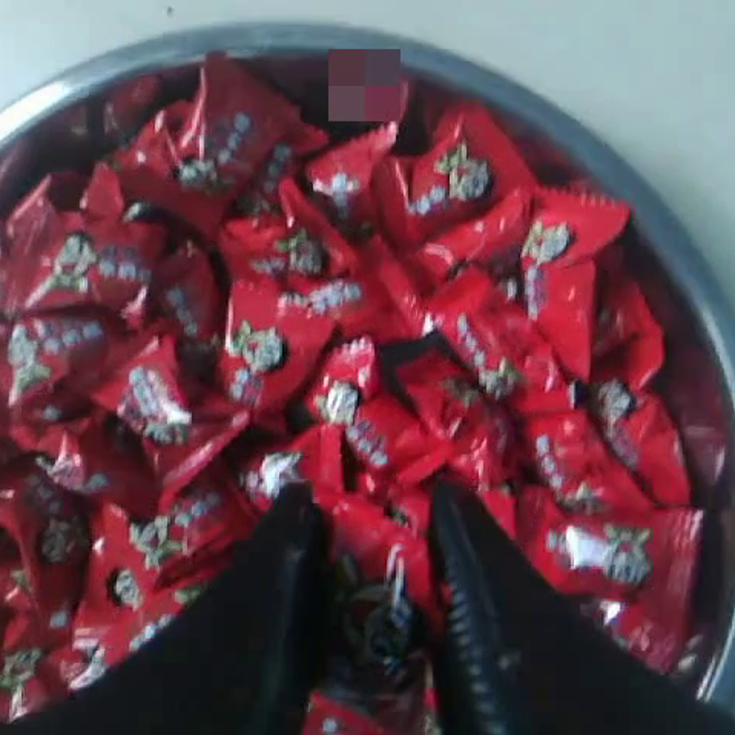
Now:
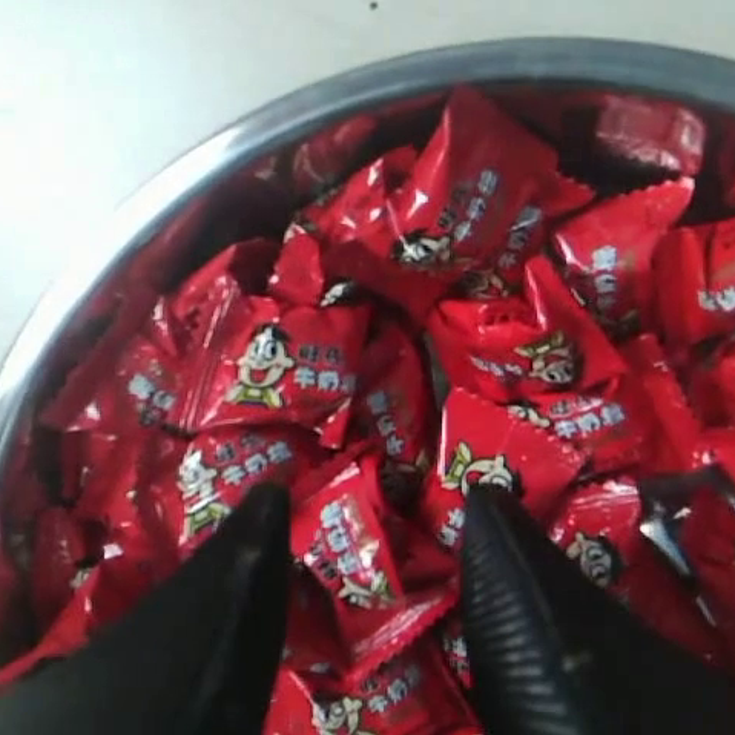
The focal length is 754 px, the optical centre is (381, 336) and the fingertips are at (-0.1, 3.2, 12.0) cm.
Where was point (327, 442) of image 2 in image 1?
[131, 321]
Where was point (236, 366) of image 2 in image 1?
[52, 264]
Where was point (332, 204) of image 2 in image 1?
[131, 148]
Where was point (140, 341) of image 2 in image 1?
out of view
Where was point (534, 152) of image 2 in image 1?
[279, 104]
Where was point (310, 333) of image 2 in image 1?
[111, 237]
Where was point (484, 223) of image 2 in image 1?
[241, 152]
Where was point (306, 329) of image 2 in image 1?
[108, 234]
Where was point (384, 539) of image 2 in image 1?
[181, 393]
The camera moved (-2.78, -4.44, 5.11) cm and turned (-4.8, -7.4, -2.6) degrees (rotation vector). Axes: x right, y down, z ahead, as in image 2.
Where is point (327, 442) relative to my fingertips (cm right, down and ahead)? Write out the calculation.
Same point in image 1: (131, 321)
Lens distortion: small
Corrected for the turn = (131, 321) rotated by (4.8, 7.4, 2.6) degrees = (236, 250)
Shift in y = 250 − 442 = -192 px
Pixels from centre = 250 − 336 = -86 px
Depth = (focal length × move down − pixels from centre × move ahead) ÷ shift = (754 × (-4.44) − (-86) × 5.11) ÷ (-192) = (-3347.76 − (-439.46)) ÷ (-192) = -2908.3 ÷ (-192) = 15.1 cm
Right of the camera = (x − centre x) × depth ÷ focal length = (327 − 381) × 15.1 ÷ 754 = -1.1 cm
Down from the camera = (y − centre y) × depth ÷ focal length = (442 − 336) × 15.1 ÷ 754 = 2.1 cm
From the fingertips = (right, down, depth) − fingertips = (-1.1, 2.1, 15.1) − (-0.1, 3.2, 12.0) = (-1.0, -1.1, 3.1) cm
Between the fingers? no
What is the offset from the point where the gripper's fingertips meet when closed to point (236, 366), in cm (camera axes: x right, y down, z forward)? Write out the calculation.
Same point in image 1: (52, 264)
Lens distortion: small
Corrected for the turn = (52, 264) rotated by (4.8, 7.4, 2.6) degrees = (164, 192)
Shift in y = 192 − 366 = -174 px
Pixels from centre = 192 − 336 = -144 px
Depth = (focal length × move down − pixels from centre × move ahead) ÷ shift = (754 × (-4.44) − (-144) × 5.11) ÷ (-174) = (-3347.76 − (-735.84)) ÷ (-174) = -2611.92 ÷ (-174) = 15.0 cm
Right of the camera = (x − centre x) × depth ÷ focal length = (236 − 381) × 15.0 ÷ 754 = -2.9 cm
Down from the camera = (y − centre y) × depth ÷ focal length = (366 − 336) × 15.0 ÷ 754 = 0.6 cm
From the fingertips = (right, down, depth) − fingertips = (-2.9, 0.6, 15.0) − (-0.1, 3.2, 12.0) = (-2.8, -2.6, 3.0) cm
Between the fingers? no
